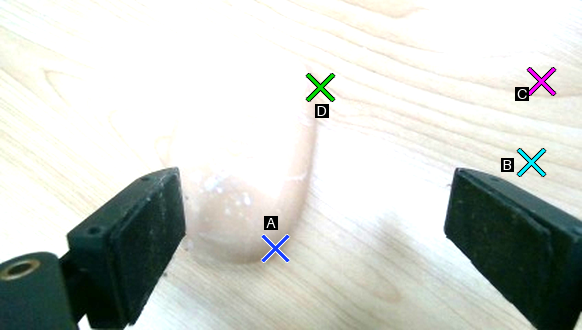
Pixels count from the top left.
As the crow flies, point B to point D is 9.8 cm.
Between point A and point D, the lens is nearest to point A.
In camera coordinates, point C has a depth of 13.7 cm.
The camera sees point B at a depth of 12.7 cm.
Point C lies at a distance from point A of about 14.3 cm.
